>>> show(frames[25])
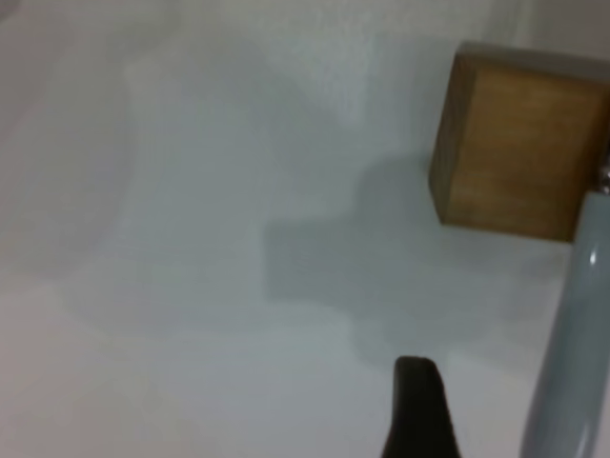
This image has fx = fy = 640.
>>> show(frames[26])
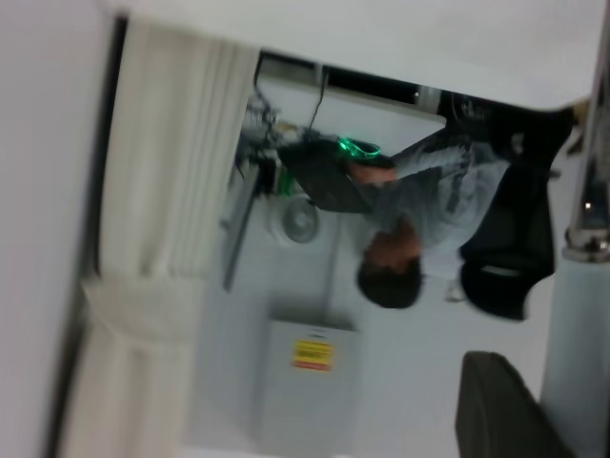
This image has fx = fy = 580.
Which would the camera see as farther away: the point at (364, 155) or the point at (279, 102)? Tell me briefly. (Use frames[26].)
The point at (364, 155) is deeper.
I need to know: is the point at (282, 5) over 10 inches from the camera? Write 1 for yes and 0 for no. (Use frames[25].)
0
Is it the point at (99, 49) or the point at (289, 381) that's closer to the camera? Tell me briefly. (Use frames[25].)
The point at (99, 49) is nearer.
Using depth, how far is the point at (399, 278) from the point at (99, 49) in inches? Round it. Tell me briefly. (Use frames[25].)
Best guess: 4 inches.
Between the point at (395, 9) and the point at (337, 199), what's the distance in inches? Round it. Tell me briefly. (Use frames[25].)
Around 2 inches.
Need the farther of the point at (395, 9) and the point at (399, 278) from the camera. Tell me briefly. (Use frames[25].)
The point at (399, 278) is deeper.
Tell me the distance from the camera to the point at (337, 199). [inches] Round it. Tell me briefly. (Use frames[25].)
It's 7 inches away.
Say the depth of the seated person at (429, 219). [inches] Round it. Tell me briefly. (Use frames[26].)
Maybe 102 inches.
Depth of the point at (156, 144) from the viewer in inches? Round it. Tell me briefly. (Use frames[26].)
The point at (156, 144) sits about 36 inches away.
